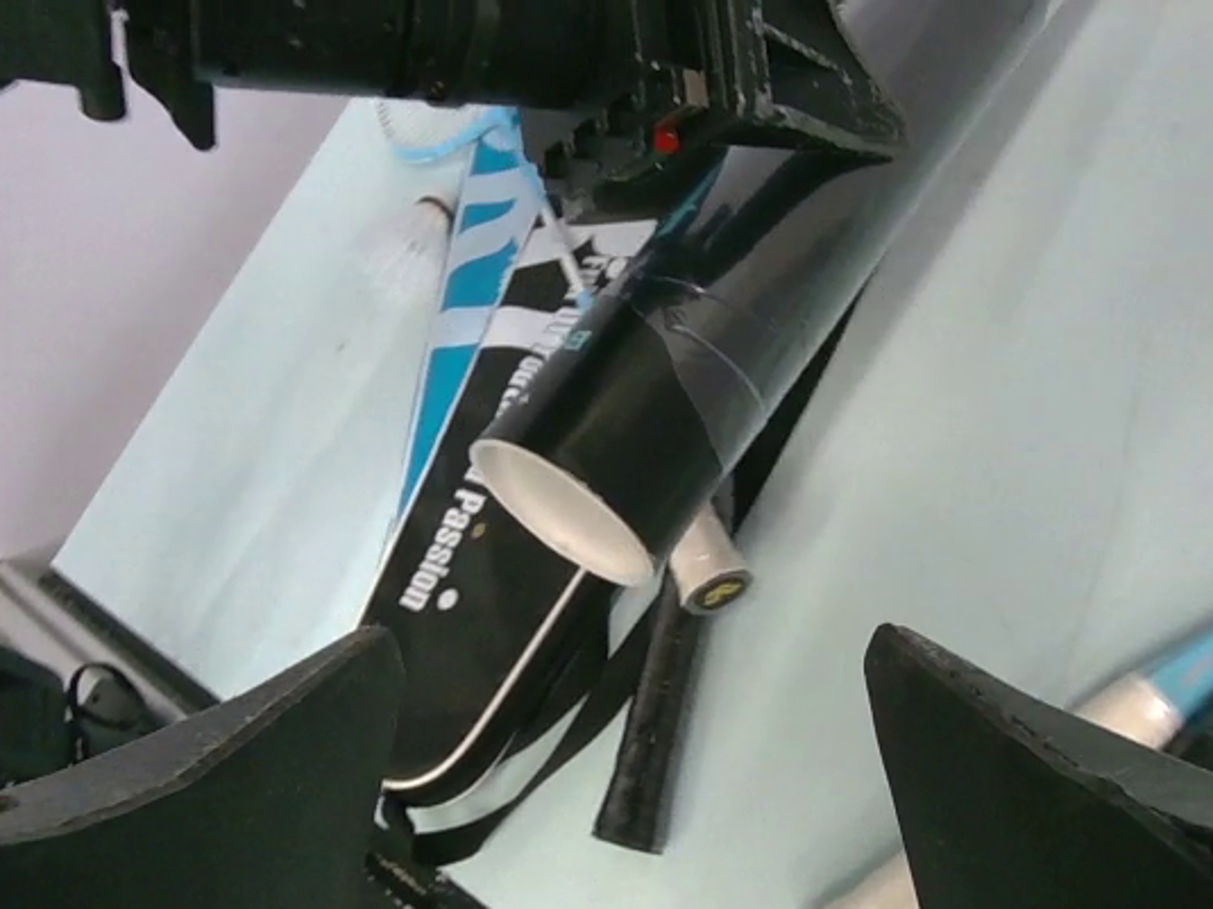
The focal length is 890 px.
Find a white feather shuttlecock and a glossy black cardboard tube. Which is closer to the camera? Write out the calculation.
White feather shuttlecock: at (404, 252), depth ≈ 61.5 cm
Glossy black cardboard tube: at (685, 354), depth ≈ 25.6 cm
Compare the depths: 25.6 < 61.5
Closer to the camera: glossy black cardboard tube
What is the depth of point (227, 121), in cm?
72.3
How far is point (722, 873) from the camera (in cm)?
37.0
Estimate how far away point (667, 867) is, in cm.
38.0
